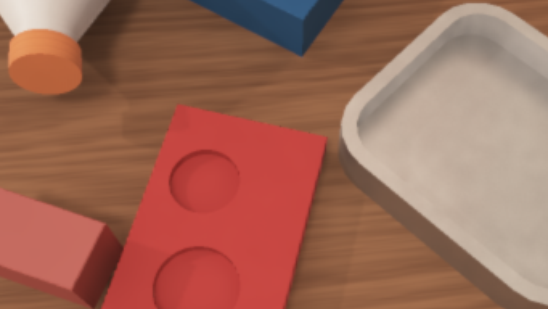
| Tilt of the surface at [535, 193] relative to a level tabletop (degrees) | 0 degrees |
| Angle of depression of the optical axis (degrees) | 62 degrees |
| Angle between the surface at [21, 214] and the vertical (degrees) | 90 degrees |
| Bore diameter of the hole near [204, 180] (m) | 0.032 m |
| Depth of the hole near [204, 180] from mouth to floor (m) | 0.005 m |
